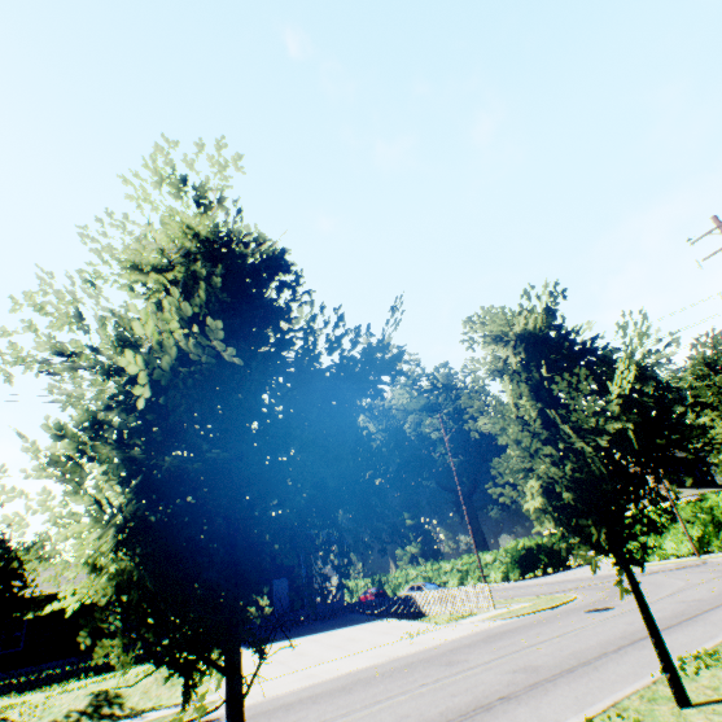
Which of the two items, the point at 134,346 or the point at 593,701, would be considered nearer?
the point at 134,346

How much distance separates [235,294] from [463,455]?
213ft

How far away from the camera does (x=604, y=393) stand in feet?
22.7

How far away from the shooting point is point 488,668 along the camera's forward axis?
1005cm

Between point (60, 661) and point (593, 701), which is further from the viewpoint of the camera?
point (60, 661)

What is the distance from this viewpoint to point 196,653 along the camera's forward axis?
3.26 meters

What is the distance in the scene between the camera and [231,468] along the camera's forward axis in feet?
11.4

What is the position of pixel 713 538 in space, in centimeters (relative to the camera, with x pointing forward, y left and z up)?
(2517, -2209, -1118)

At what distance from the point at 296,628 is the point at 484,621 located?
39.4 feet

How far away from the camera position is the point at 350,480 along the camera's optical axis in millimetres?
4582

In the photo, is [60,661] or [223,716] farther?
[60,661]

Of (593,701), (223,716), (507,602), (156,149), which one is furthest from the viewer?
(507,602)

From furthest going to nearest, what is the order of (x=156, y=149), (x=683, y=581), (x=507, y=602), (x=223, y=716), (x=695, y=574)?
(x=507, y=602) → (x=695, y=574) → (x=683, y=581) → (x=223, y=716) → (x=156, y=149)

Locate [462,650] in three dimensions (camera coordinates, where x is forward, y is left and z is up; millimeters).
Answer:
(12705, -3152, -9041)

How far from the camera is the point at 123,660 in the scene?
2.76 m

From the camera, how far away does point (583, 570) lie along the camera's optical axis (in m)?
33.6

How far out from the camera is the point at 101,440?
3487 millimetres

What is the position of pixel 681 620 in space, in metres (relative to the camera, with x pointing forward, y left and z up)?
(10.79, -8.61, -6.99)

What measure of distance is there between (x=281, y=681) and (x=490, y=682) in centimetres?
789

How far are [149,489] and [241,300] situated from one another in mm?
2106

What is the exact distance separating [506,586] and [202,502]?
37.0 m

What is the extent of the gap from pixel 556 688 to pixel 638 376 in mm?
6095

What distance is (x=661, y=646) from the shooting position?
584 cm
